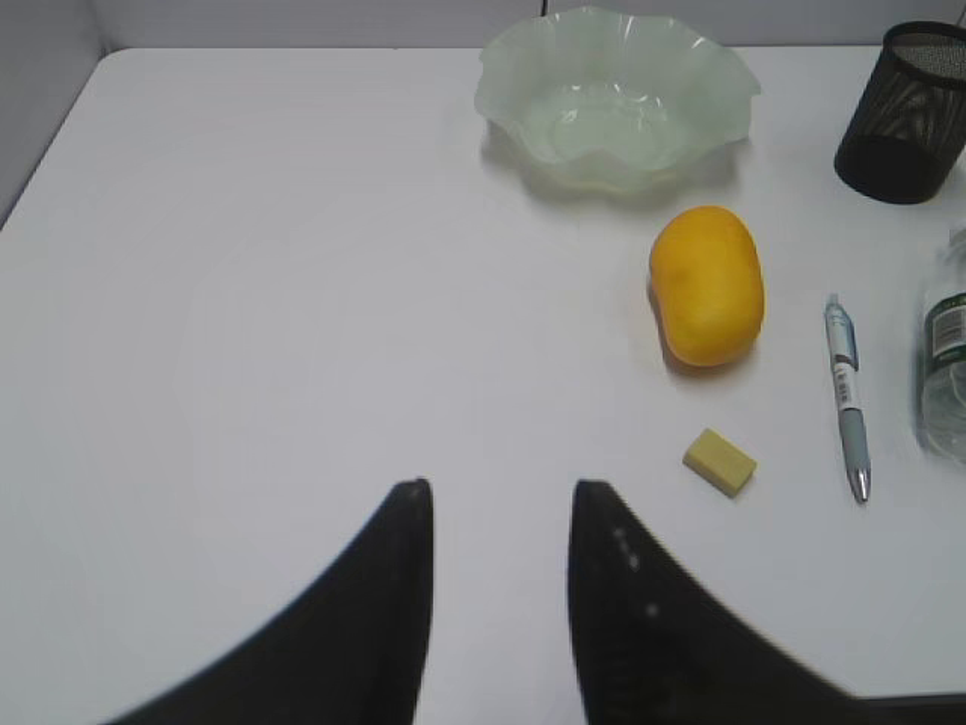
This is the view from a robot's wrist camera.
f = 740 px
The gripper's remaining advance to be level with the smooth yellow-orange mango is 12 inches.
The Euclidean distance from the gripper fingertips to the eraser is 12 inches.
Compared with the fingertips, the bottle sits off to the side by 10 inches right.
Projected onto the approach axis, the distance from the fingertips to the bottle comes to 11 inches.
